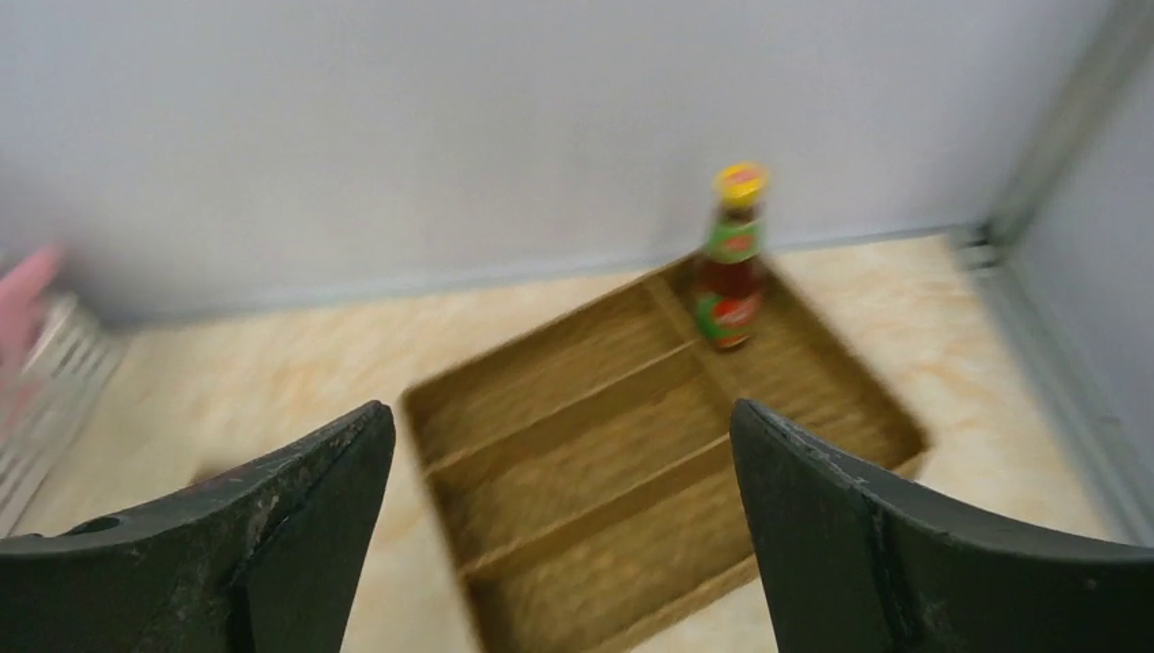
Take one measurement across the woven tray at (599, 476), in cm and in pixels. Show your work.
Actual size: about 36.4 cm
Edges: (449, 552), (857, 355)
Apparent size = sqrt((857 - 449)^2 + (552 - 355)^2) = 453 px
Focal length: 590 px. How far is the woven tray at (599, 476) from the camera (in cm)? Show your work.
Depth = focal length * actual size / apparent size = 590 * 36.4 / 453 = 47.4 cm
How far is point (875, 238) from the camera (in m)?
0.63
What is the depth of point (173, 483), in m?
0.55
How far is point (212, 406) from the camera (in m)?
0.60
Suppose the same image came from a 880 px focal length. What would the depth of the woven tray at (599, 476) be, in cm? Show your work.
Depth = focal length * actual size / apparent size = 880 * 36.4 / 453 = 70.7 cm
